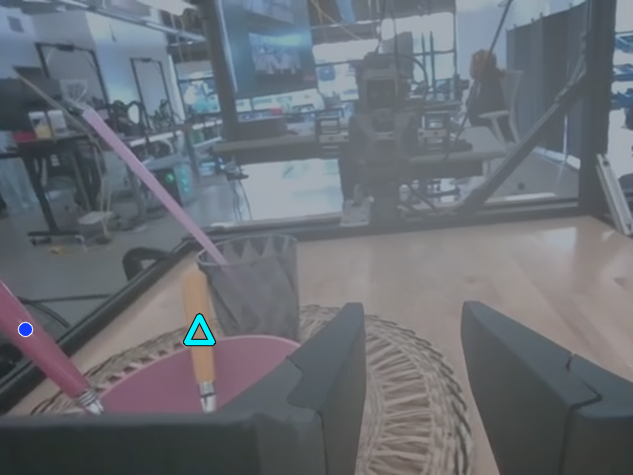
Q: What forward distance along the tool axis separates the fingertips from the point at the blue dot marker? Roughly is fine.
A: roughly 12 cm
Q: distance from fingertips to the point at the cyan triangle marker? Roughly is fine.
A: roughly 25 cm
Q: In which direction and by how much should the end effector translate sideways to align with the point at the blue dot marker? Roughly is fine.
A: left by 21 cm
